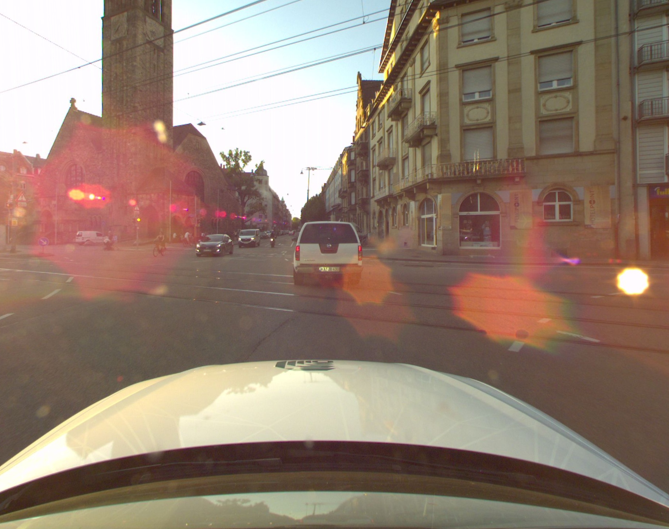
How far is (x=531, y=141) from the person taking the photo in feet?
67.7

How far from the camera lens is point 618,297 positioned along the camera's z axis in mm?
8828

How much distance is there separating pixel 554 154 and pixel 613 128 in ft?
8.92

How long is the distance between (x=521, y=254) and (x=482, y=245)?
2.05 meters

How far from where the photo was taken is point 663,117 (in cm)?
1836

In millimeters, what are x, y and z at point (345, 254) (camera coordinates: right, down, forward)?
(220, -260, 8952)

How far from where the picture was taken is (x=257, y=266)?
15.5 meters

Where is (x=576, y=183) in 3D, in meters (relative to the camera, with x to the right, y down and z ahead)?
(12.93, -4.41, 20.13)

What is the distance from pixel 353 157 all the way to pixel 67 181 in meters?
45.2

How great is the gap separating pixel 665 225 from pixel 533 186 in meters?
8.86

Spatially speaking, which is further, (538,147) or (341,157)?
(341,157)

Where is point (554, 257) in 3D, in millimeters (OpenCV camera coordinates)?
(11991, -507, 20916)

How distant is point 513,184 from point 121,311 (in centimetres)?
2111

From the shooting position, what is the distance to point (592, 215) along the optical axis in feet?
66.0

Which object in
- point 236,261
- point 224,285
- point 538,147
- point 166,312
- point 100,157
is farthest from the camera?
point 100,157

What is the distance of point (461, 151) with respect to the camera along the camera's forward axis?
2182cm

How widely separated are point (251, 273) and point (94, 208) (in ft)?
159

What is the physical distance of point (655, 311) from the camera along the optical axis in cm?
735

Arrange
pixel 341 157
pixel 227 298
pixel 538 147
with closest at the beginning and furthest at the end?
pixel 227 298 < pixel 538 147 < pixel 341 157

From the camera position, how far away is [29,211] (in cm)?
5320

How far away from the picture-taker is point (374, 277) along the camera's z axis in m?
12.1

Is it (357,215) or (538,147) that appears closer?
(538,147)

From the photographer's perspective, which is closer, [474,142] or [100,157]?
[474,142]
